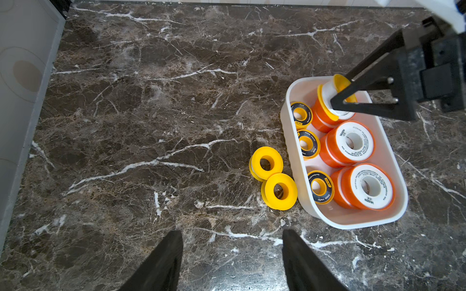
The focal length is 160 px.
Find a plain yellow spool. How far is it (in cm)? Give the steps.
Position in the image: (280, 204)
Endpoints: (263, 191), (297, 191)
Span in the image = 297 − 263 = 34 px
True span ≈ 6.0 cm
Distance from the camera = focal length × true span / span in the image = 160 × 6.0 / 34 = 28.2 cm
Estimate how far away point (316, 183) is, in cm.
30.3
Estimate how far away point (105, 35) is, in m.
0.381
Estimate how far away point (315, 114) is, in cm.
33.3
